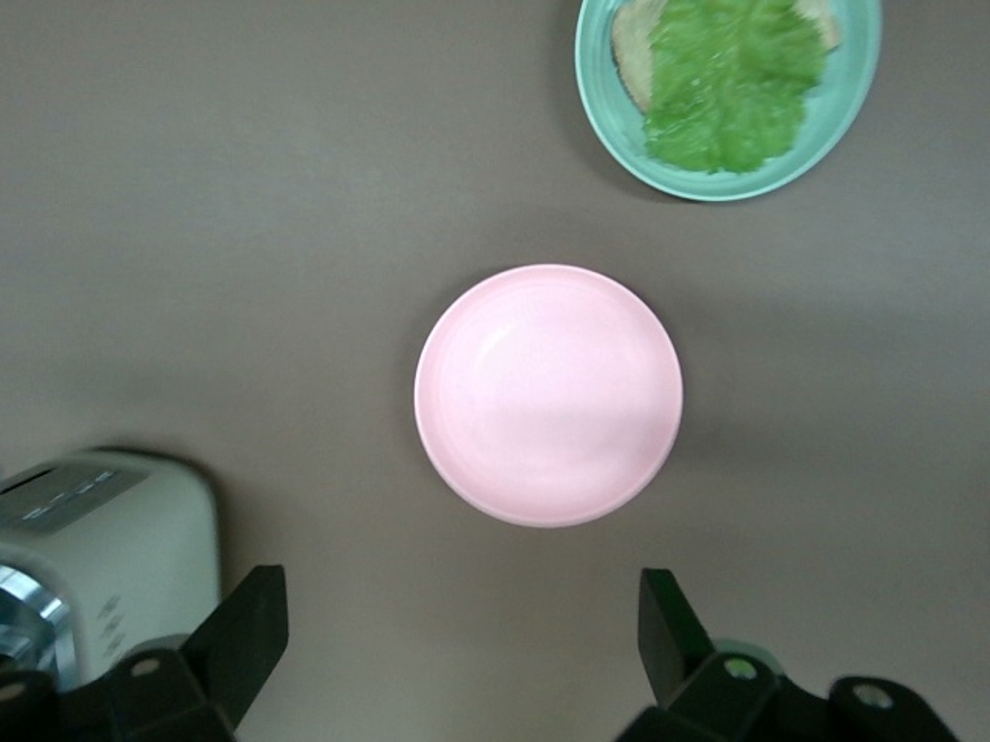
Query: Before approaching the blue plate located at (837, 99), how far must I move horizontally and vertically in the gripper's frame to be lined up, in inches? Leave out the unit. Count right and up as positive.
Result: 9.5, 9.1
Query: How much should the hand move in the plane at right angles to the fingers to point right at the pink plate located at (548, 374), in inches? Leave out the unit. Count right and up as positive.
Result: 1.9, 1.5
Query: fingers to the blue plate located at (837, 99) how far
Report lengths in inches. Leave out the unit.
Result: 16.8
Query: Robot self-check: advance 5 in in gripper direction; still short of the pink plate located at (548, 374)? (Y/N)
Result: Y.
